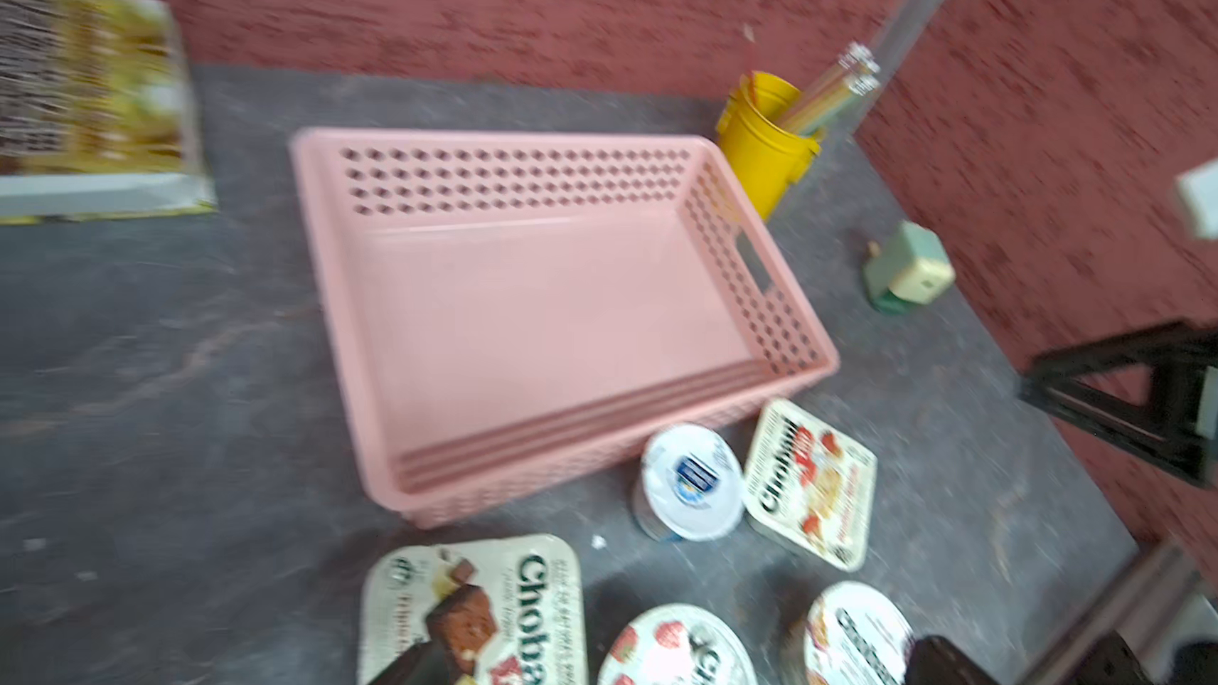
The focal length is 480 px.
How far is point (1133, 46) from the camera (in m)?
0.531
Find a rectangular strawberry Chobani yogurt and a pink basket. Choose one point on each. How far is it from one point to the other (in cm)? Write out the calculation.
Rectangular strawberry Chobani yogurt: pixel (808, 469), depth: about 38.8 cm
Pink basket: pixel (562, 294), depth: about 42.5 cm
Gap in the image plane: about 25.0 cm
Depth gap = 42.5 - 38.8 = 3.7 cm
Distance = sqrt(gap in the image plane^2 + depth gap^2) = sqrt(25.0^2 + 3.7^2) = 25.3 cm
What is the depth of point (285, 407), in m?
0.311
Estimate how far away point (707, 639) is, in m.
0.291
